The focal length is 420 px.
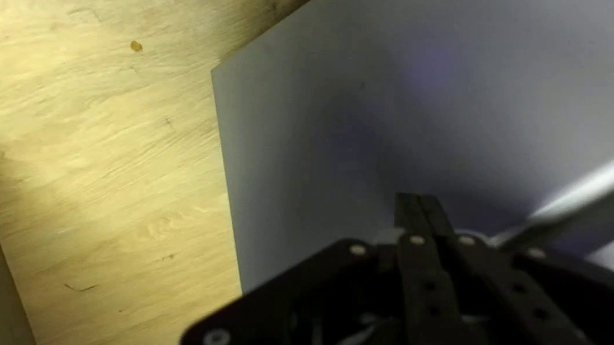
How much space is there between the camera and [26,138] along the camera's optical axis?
1.498ft

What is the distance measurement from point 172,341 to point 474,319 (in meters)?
0.776

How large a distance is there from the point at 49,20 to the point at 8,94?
89 millimetres

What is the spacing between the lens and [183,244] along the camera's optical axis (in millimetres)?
614

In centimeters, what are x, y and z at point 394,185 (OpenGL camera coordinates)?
(4.1, -0.6, -19.6)

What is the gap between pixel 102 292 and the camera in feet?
2.089

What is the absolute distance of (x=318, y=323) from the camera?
0.348 feet

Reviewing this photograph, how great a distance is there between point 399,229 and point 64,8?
381mm

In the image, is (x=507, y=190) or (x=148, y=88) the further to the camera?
(x=148, y=88)

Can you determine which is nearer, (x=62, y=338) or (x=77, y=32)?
(x=77, y=32)

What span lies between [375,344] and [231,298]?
0.682 metres

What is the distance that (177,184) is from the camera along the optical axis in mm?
543

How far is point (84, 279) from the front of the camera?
610 mm

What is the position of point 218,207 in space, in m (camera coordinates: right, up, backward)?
(-0.120, -0.048, -0.585)

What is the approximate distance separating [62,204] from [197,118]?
194 millimetres

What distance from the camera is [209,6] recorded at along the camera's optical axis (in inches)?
16.35

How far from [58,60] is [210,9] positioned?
149 mm

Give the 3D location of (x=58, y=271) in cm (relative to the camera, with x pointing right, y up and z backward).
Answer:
(-33.2, -13.4, -58.7)

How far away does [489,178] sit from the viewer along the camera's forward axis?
16.7 centimetres

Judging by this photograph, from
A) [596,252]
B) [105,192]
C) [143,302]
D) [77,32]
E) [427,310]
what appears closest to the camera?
[427,310]

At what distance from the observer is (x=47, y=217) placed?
52.6 cm

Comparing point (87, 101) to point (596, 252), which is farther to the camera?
point (87, 101)

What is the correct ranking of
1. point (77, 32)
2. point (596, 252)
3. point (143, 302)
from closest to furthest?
point (596, 252) < point (77, 32) < point (143, 302)
